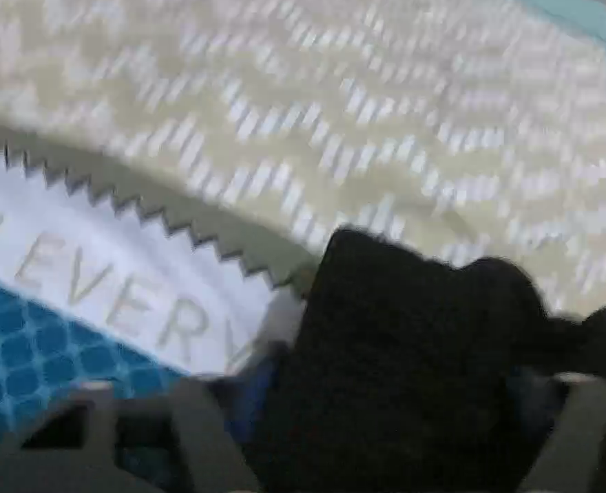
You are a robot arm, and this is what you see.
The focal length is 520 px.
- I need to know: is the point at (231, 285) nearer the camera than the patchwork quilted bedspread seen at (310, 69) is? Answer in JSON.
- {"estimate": true}
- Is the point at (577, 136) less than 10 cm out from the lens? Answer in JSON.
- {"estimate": false}
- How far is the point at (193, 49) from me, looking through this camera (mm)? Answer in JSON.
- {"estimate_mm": 201}
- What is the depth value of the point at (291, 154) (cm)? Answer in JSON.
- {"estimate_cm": 18.0}
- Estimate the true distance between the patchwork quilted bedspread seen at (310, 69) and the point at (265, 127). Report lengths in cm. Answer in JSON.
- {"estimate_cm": 4.0}
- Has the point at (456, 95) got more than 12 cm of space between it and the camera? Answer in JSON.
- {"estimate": true}
